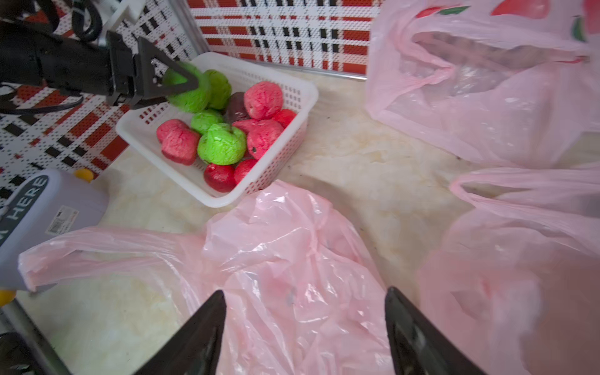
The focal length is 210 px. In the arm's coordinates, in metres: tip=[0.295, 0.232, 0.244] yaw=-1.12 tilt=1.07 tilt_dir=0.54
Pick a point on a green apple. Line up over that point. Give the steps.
Green apple: pixel (189, 100)
Spot straight below the gripper: (326, 329)
Gap right in the image: about -0.218 m
Gap up in the image: about 0.318 m
Image right, in the arm's axes = (cos(yaw), sin(yaw)) = (cos(-1.12), sin(-1.12)) = (0.436, -0.900)
Image up, in the arm's axes = (-sin(yaw), cos(yaw)) = (0.900, 0.436)
Move = gap right * image right + gap up * image up = -0.218 * (0.436, -0.900) + 0.318 * (0.900, 0.436) = (0.191, 0.335) m
Goal = tip + move = (0.295, 0.232) + (0.191, 0.335) = (0.486, 0.567) m
Length of the move = sqrt(0.191^2 + 0.335^2) = 0.386 m
Already lined up (within 0.02 m)? 0.386 >= 0.02, so no
